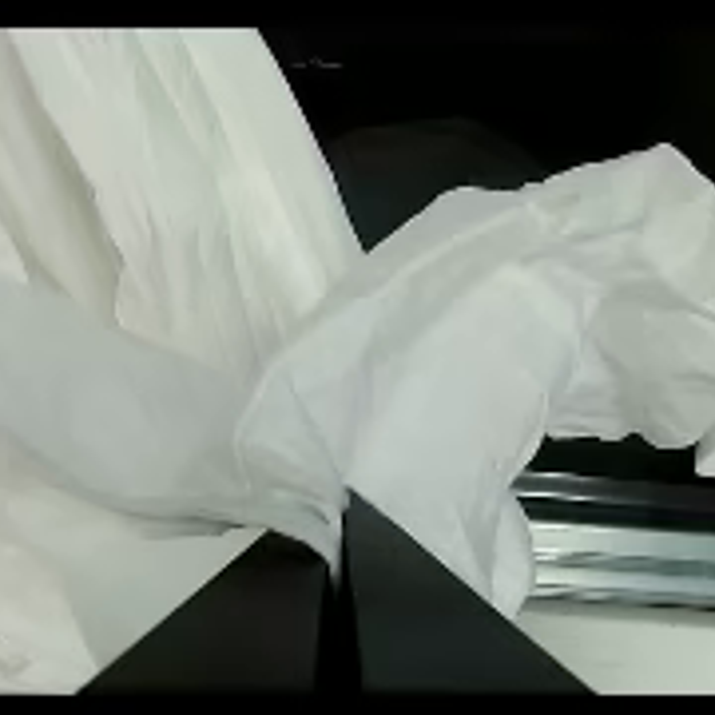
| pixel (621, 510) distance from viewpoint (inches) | 16.5 |
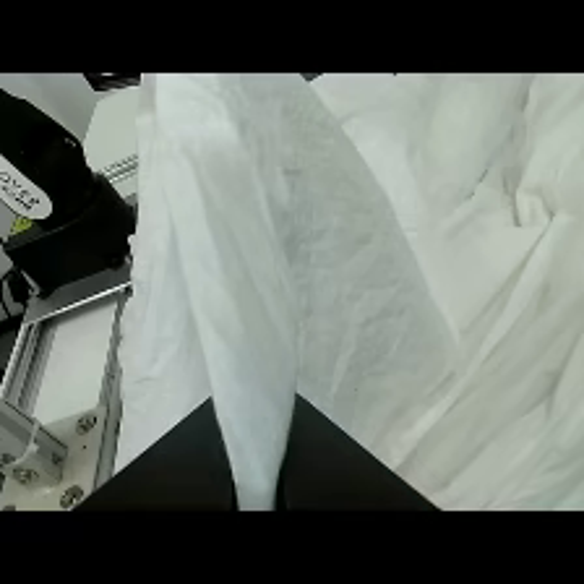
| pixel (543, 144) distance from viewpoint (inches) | 17.8 |
